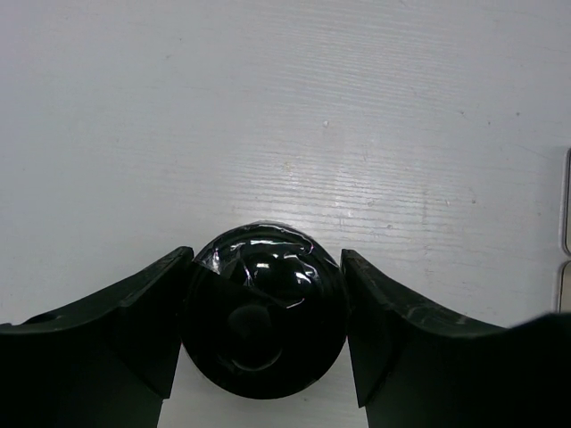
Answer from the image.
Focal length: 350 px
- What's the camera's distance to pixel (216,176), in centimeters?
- The camera is separated from pixel (216,176) by 23.7 cm.
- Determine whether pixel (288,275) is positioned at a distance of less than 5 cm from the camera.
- nope
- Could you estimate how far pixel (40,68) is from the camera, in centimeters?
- From the lens, pixel (40,68) is about 24.8 cm away.
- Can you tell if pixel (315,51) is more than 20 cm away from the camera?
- yep
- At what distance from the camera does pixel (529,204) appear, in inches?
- Pixel (529,204) has a depth from the camera of 9.0 in.
